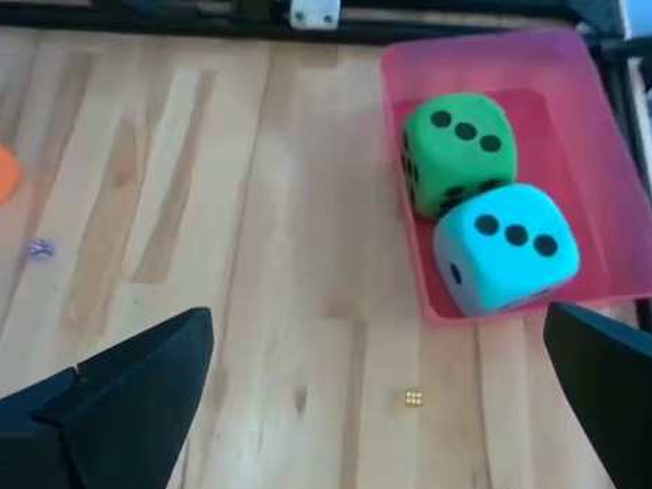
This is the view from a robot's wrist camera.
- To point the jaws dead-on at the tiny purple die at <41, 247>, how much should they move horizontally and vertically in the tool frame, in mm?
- 279 mm left, 83 mm down.
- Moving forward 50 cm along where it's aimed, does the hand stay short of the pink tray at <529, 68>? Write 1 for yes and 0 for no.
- 0
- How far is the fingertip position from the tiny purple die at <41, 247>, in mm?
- 408 mm.
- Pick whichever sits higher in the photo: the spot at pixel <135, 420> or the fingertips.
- The fingertips.
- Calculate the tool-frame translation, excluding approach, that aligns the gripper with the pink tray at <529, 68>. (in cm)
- 17.2 cm right, 6.6 cm up.
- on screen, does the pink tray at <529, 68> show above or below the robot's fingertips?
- Above.
